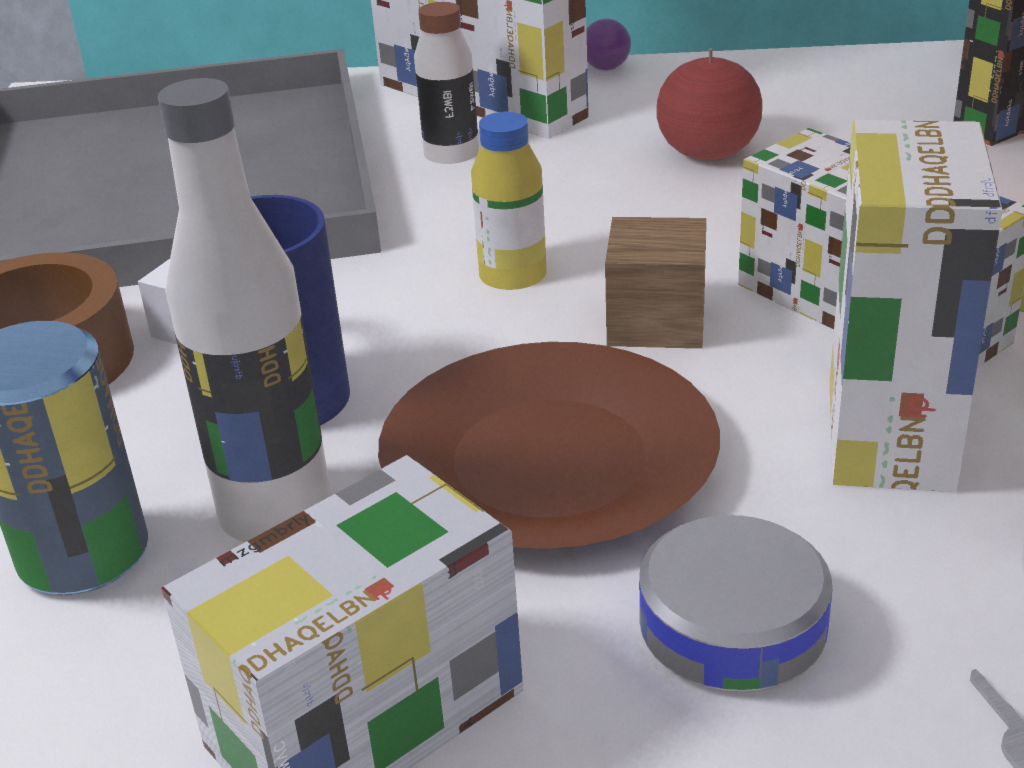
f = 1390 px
<question>Estimate the distance from the camera to the plate at (559,439). Answer in millimeters.</question>
<answer>757 millimetres</answer>
<question>depth check: the block at (655,282) vs the bottle at (445,86), which is farther</question>
<answer>the bottle</answer>
<question>need distance the plate at (559,439) to the can at (63,463)
Answer in millimeters.</question>
<answer>260 millimetres</answer>
<question>Need depth of the can at (63,463) from the camera. Answer in millimeters.</question>
<answer>637 millimetres</answer>
